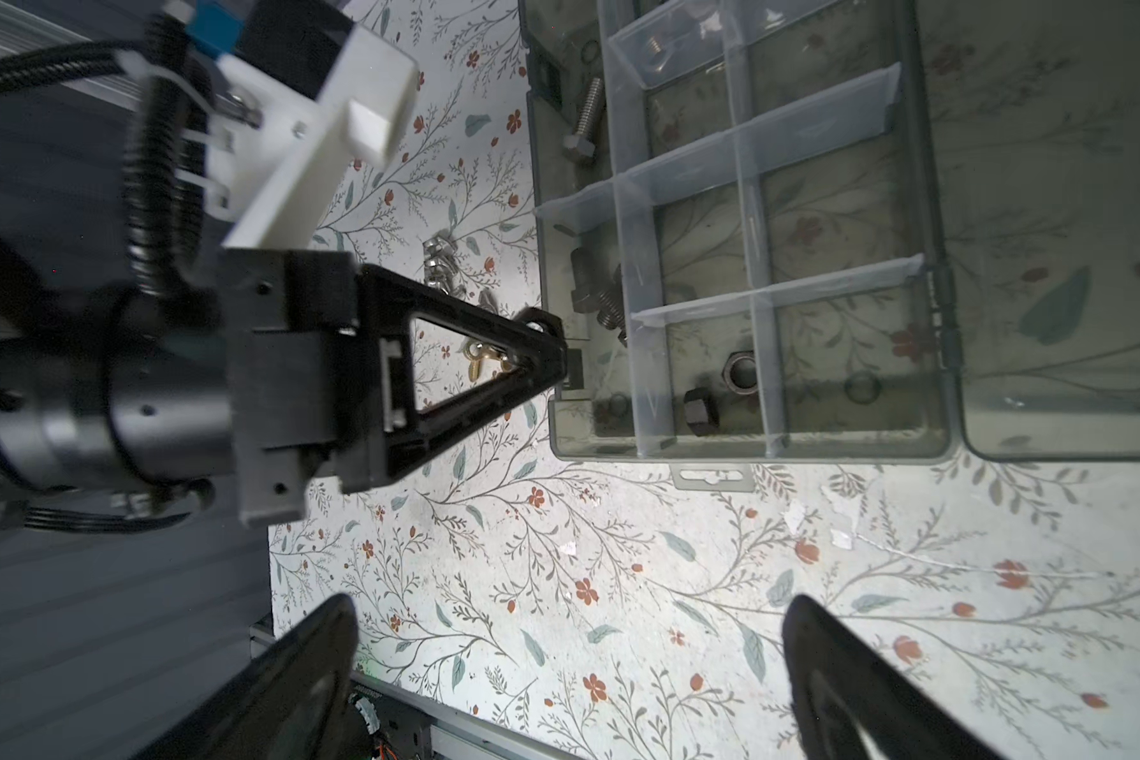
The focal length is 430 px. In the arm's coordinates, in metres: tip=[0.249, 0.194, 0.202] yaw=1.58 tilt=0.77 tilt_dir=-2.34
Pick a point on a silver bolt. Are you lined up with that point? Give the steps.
Silver bolt: pixel (586, 120)
Spot straight below the gripper: (750, 479)
Gap right in the image ≈ -0.098 m
Gap up in the image ≈ 0.223 m
Image right, in the arm's axes = (cos(yaw), sin(yaw)) = (cos(1.58), sin(1.58)) = (-0.009, 1.000)
Image up, in the arm's axes = (-sin(yaw), cos(yaw)) = (-1.000, -0.009)
Move = gap right * image right + gap up * image up = -0.098 * (-0.009, 1.000) + 0.223 * (-1.000, -0.009) = (-0.222, -0.100) m
Goal = tip + move = (0.249, 0.194) + (-0.222, -0.100) = (0.027, 0.094) m
Distance to move = sqrt((-0.222)^2 + (-0.100)^2) = 0.243 m
Lined up (within 0.02 m)? 0.243 >= 0.02, so no
